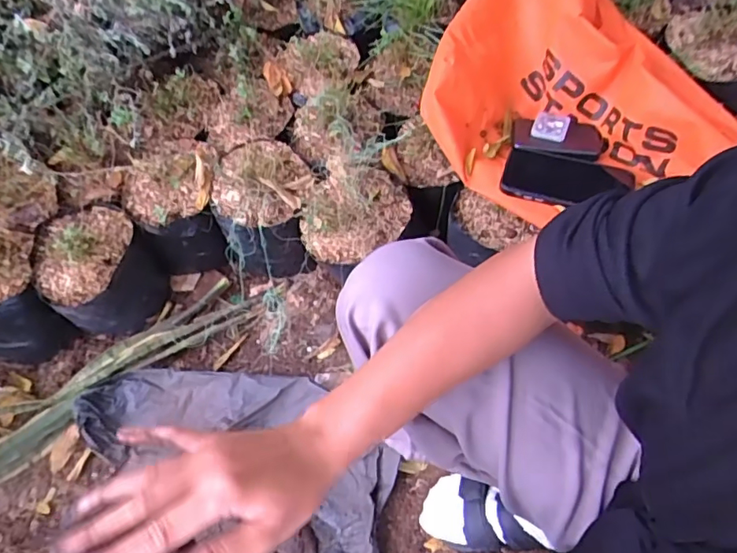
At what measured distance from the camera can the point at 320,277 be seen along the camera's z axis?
87.3 centimetres

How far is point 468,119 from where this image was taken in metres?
0.684

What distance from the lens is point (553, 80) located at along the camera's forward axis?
695 mm

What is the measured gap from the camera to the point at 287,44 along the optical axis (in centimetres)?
87.8

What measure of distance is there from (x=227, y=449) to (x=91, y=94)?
70.8 centimetres

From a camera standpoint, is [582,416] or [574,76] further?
[574,76]

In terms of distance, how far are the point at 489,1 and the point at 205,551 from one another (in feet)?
2.280

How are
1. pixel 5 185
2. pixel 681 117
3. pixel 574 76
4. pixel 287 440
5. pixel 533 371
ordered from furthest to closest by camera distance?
pixel 5 185
pixel 574 76
pixel 681 117
pixel 533 371
pixel 287 440

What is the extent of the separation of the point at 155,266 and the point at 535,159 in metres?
0.593

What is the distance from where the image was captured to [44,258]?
0.740 metres

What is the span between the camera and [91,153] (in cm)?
79.0

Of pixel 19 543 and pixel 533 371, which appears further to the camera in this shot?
pixel 19 543

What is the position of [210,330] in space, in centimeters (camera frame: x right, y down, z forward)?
(-24.9, 8.5, 84.3)

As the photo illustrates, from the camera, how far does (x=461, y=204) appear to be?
0.700 meters

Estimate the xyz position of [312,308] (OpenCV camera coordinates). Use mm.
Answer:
(-89, 51, 857)

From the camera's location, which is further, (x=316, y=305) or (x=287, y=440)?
(x=316, y=305)

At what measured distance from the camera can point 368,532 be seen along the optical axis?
0.675m

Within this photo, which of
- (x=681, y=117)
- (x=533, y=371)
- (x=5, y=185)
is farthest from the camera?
(x=5, y=185)

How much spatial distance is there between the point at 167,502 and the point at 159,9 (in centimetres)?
80.6

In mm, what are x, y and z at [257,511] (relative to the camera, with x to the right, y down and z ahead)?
(-65, 137, 312)

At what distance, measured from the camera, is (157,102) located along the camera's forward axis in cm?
84.9

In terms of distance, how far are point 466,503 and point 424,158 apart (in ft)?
1.485

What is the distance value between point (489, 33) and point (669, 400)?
22.00 inches
